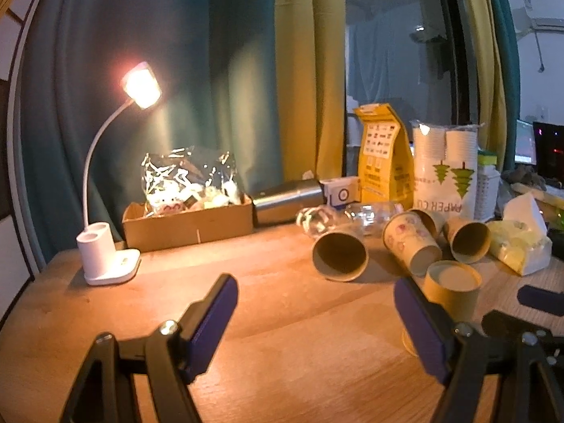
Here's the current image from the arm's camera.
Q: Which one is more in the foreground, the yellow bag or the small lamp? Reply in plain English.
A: Going with the small lamp.
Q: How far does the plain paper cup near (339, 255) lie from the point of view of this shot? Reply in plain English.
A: Maybe 369 mm.
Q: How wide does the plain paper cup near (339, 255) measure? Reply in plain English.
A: Somewhere near 76 mm.
